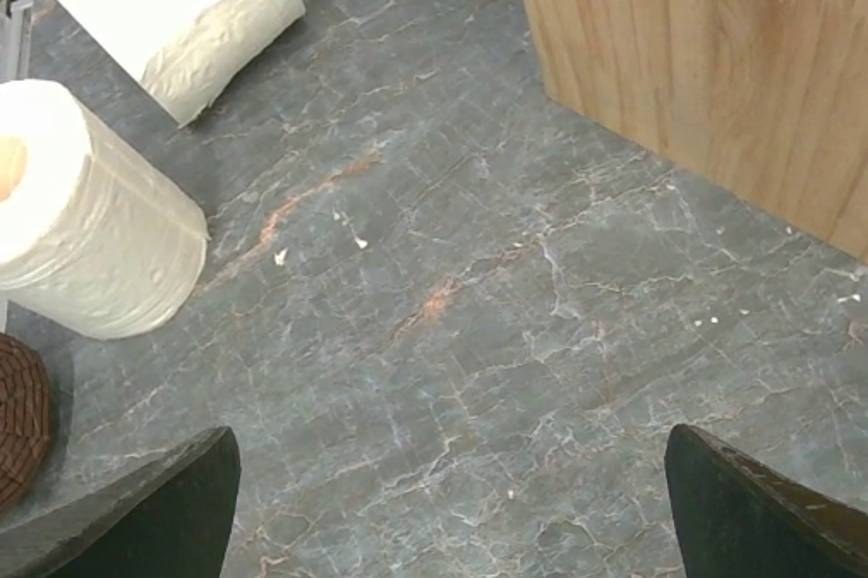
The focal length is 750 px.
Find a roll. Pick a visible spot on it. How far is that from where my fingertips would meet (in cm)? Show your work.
Where the fingertips would meet: pixel (451, 446), depth ≈ 14.9 cm
Roll: pixel (47, 215), depth ≈ 32.7 cm
Ahead = object depth - fingertip depth = 32.7 - 14.9 = 17.8 cm
Right of the fingertips ≈ -18.2 cm
Down from the fingertips ≈ -8.0 cm
Distance = √(ahead² + right² + down²) = √(17.8² + (-18.2)² + (-8.0)²) = 26.7 cm
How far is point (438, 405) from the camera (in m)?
0.360
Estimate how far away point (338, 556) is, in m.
0.349
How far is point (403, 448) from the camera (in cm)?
35.7
